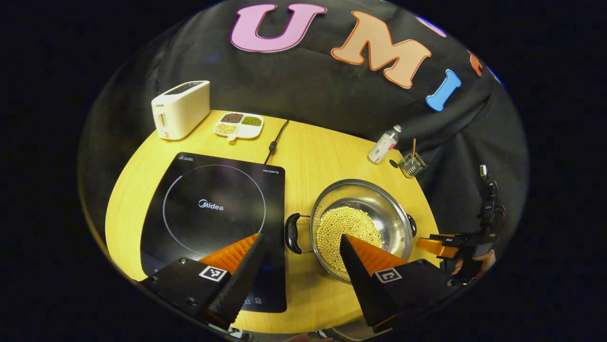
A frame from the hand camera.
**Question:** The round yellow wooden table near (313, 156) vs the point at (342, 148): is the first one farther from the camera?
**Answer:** nope

